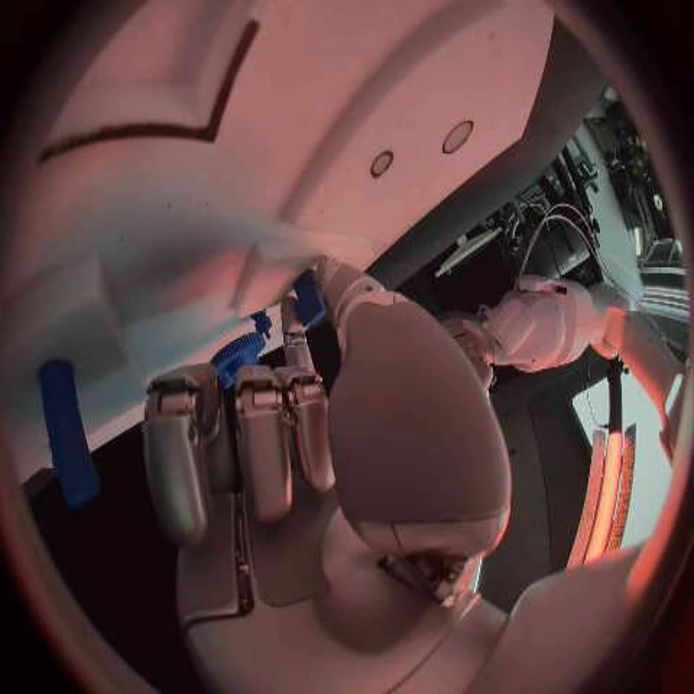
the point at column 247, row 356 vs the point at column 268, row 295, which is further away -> The point at column 247, row 356.
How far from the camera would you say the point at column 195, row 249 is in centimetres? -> Roughly 6.0 cm.
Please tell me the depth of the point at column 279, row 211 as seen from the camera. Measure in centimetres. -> Roughly 7.6 cm.
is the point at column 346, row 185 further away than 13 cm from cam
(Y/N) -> N.
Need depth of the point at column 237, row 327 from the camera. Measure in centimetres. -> Roughly 15.1 cm.
